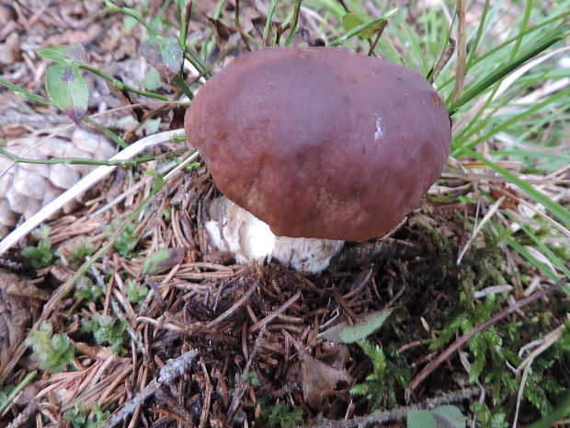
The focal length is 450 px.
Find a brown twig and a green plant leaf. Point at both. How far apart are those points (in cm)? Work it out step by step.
Brown twig: at (472, 335), depth ≈ 15.9 cm
Green plant leaf: at (361, 329), depth ≈ 16.0 cm
Difference across the image ≈ 3.9 cm
Depth difference = 16.0 - 15.9 = 0.1 cm
Straight-line distance = √(difference across the image² + depth difference²) = √(3.9² + 0.1²) = 3.9 cm
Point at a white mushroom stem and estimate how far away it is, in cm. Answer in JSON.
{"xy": [264, 240], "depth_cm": 16.9}
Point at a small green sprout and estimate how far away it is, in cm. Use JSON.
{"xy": [51, 349], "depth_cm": 15.3}
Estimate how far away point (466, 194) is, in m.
0.208
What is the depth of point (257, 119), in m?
0.122
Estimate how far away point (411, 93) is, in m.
0.130
